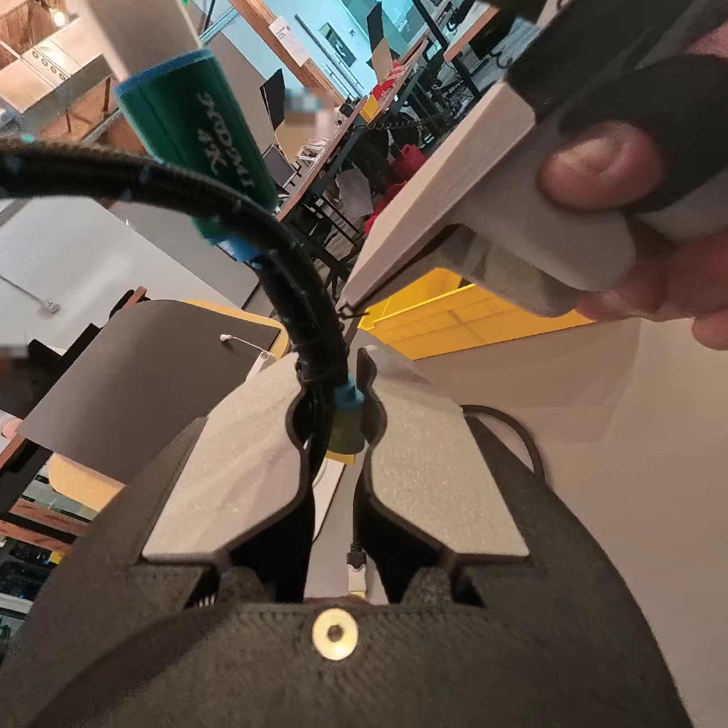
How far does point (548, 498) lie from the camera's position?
0.242ft

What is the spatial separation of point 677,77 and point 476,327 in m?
0.35

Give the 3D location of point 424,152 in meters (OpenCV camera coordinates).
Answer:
(0.614, -2.264, 4.104)

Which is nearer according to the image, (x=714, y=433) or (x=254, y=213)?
(x=254, y=213)

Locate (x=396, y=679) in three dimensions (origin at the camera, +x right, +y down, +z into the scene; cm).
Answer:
(0.4, 3.9, 4.3)

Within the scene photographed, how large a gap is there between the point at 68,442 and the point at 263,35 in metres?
5.00

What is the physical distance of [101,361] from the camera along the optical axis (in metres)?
0.58

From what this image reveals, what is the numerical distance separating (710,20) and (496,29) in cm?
195.2

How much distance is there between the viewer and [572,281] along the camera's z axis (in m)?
0.10

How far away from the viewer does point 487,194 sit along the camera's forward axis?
0.334 feet

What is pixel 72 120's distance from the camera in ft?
13.03

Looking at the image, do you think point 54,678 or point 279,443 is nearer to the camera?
point 54,678

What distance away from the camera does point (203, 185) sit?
6.1 centimetres

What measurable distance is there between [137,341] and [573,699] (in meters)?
0.67

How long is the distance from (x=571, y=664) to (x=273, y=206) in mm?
87

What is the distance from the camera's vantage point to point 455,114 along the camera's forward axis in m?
3.86

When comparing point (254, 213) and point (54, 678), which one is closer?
point (54, 678)

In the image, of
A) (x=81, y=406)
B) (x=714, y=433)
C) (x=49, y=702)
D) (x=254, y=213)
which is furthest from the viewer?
(x=81, y=406)

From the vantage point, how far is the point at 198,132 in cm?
6.2

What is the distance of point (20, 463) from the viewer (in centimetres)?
131.9

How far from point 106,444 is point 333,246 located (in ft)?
15.15

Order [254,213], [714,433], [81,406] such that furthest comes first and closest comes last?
[81,406] → [714,433] → [254,213]

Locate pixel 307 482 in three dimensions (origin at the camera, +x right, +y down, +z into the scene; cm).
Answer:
(-1.2, 2.5, 7.4)
